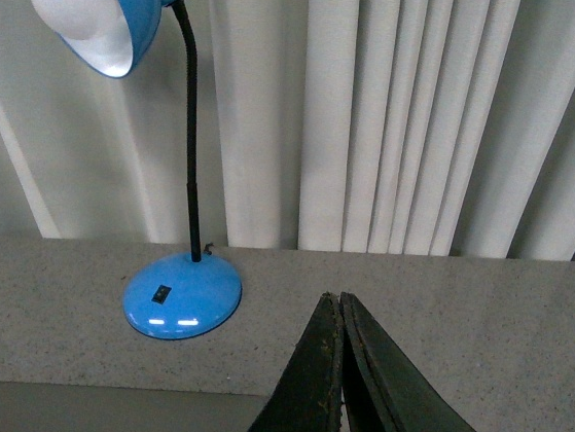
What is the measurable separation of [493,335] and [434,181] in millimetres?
192

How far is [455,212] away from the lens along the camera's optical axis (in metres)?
0.535

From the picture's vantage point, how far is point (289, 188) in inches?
22.29

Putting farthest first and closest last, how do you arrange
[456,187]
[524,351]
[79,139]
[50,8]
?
1. [79,139]
2. [456,187]
3. [524,351]
4. [50,8]

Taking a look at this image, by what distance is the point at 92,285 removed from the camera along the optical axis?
522 millimetres

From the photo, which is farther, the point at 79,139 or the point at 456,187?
the point at 79,139

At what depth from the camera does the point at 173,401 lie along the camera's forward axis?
0.380 metres

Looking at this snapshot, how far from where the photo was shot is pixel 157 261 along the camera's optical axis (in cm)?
53.2

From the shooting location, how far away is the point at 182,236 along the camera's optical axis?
1.990 ft

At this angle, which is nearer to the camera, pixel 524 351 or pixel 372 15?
pixel 372 15

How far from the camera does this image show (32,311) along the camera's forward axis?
0.484m

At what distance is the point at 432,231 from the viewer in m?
0.555

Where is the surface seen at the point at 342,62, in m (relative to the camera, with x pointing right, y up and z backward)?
(0.056, 0.158, -0.418)

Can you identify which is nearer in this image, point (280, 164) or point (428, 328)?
point (428, 328)

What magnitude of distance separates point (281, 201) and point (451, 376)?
300mm

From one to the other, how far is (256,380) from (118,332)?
6.63 inches

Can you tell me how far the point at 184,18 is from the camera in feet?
1.206

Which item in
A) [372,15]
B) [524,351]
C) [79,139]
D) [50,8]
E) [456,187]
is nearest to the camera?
[50,8]

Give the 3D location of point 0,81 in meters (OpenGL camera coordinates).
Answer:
(-0.324, 0.152, -0.462)

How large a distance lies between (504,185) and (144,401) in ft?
1.588

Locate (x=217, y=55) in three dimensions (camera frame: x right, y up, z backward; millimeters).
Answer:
(-76, 174, -442)

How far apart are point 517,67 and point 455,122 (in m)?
0.097
